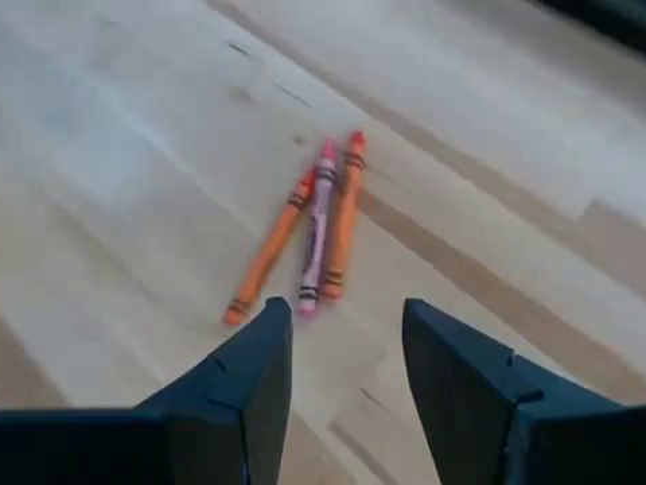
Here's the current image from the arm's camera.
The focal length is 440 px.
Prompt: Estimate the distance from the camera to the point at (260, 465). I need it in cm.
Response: roughly 6.8 cm

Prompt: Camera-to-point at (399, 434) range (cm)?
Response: roughly 19.9 cm

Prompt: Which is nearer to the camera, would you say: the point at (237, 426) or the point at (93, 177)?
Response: the point at (237, 426)

